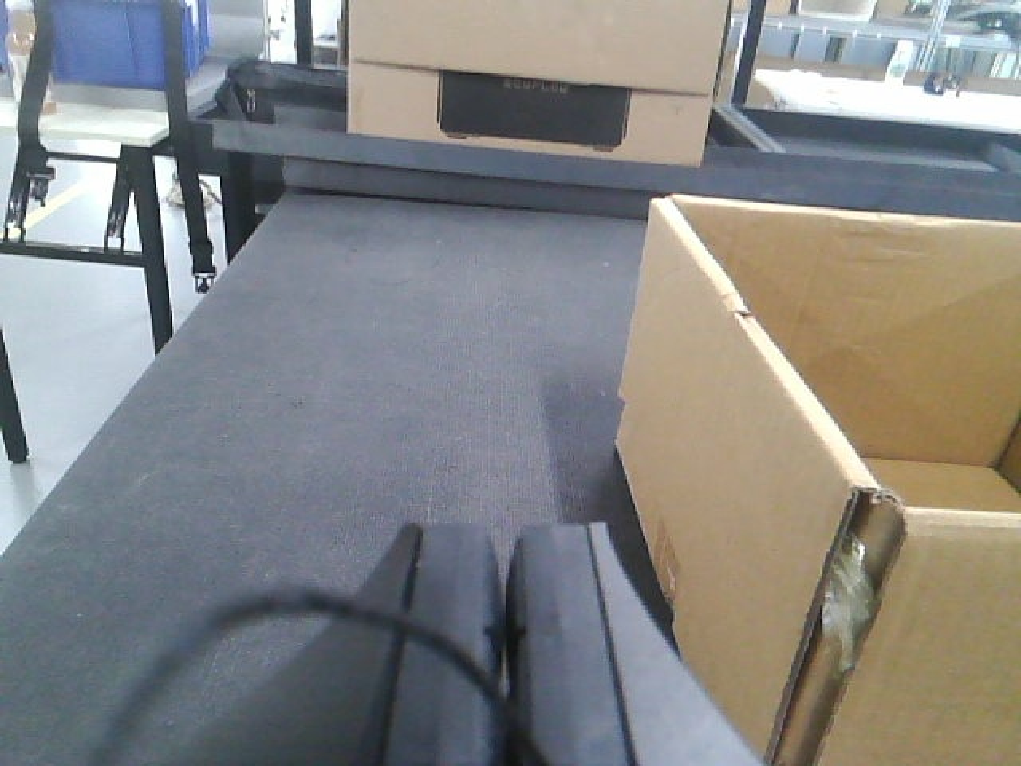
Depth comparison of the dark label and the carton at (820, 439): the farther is the dark label.
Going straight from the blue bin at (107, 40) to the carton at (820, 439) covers 154.2 cm.
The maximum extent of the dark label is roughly 24.2 cm.
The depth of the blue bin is 144.1 cm.
